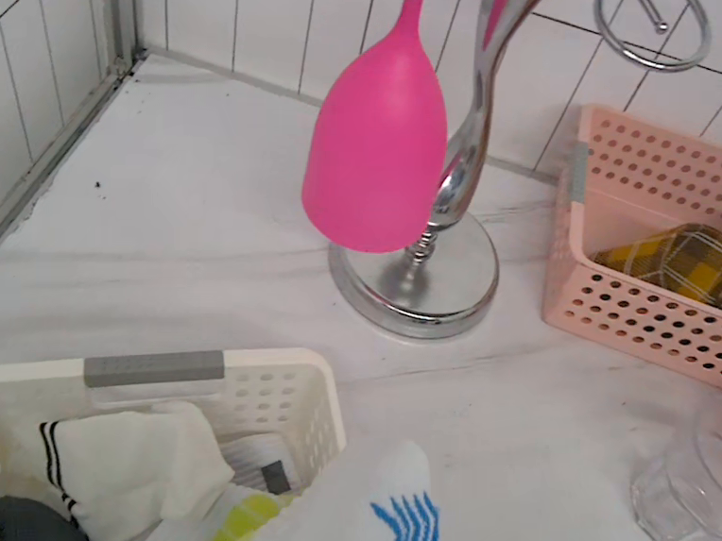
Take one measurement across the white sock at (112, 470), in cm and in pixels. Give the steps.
True size ≈ 9.4 cm
Edge pixels: (57, 492), (212, 432)
Size in the image = √((212 - 57)² + (492 - 432)²) = 166 px
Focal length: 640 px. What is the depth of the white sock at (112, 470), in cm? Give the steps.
Depth = focal length · true size / size in the image = 640 · 9.4 / 166 = 36.2 cm
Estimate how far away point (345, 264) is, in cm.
50.5
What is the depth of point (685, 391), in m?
0.52
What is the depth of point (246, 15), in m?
0.66
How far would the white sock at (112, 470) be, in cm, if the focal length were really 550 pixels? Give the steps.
Depth = focal length · true size / size in the image = 550 · 9.4 / 166 = 31.1 cm
